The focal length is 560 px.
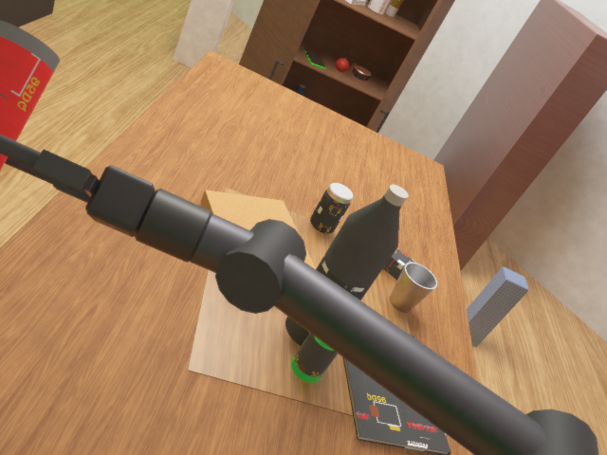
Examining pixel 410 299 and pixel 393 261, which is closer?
pixel 410 299

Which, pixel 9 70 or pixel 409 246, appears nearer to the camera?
pixel 9 70

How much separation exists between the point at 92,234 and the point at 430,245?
31.76 inches

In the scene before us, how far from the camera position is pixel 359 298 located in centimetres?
87.3

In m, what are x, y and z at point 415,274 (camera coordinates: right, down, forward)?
(0.228, 0.095, 1.132)

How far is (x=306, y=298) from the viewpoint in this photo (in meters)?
0.540

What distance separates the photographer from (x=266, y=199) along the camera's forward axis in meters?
1.165

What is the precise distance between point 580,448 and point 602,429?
2.230 meters

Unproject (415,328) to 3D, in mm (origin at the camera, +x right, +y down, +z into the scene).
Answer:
(222, 199, 1099)

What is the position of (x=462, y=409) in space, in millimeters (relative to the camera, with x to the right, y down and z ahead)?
(137, 156, 479)

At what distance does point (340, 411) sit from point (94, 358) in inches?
14.58

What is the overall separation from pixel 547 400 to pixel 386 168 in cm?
136.8

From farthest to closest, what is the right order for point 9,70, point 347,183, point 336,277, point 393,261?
1. point 347,183
2. point 393,261
3. point 336,277
4. point 9,70

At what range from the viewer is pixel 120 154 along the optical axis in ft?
3.698

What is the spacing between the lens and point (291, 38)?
2.092m

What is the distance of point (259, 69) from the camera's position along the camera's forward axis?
2.272m

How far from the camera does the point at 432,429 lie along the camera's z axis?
35.15 inches

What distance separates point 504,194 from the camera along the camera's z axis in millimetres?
2518

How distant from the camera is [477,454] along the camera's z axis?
1.576ft

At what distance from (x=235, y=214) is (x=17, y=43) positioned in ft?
1.946

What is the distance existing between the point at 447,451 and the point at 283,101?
112.5cm

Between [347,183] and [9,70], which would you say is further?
[347,183]

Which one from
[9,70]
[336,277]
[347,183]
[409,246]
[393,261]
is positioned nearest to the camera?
[9,70]
